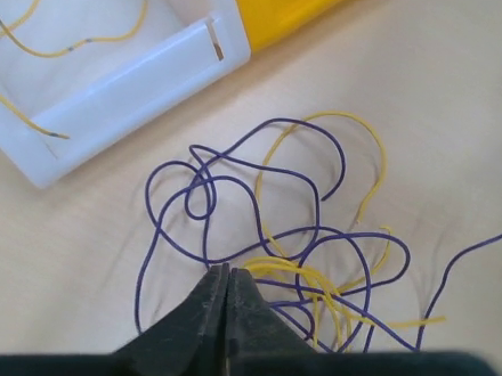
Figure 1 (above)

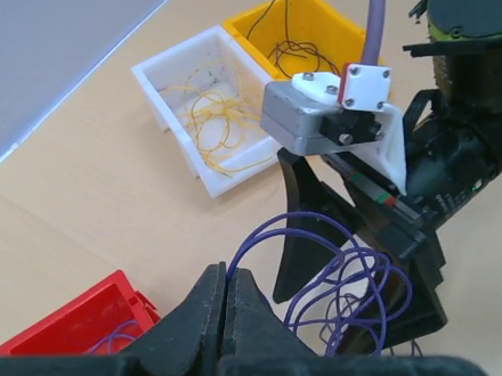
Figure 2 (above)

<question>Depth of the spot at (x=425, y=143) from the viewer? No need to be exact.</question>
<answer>25 cm</answer>
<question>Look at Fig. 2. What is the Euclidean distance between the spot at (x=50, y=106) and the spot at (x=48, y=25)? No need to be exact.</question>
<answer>11 cm</answer>
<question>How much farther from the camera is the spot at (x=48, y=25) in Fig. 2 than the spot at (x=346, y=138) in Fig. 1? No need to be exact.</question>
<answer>33 cm</answer>
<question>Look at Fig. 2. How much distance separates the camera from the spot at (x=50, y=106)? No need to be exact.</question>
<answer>63 cm</answer>
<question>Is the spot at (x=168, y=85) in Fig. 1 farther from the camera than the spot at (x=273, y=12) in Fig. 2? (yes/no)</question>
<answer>No</answer>
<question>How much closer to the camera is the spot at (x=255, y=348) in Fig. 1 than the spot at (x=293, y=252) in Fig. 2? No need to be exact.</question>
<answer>23 cm</answer>
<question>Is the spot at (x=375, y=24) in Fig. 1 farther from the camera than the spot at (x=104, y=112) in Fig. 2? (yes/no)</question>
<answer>No</answer>
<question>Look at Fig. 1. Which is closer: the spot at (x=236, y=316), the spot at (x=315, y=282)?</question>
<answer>The spot at (x=236, y=316)</answer>
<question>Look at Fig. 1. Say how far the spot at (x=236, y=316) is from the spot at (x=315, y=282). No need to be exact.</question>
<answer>14 cm</answer>
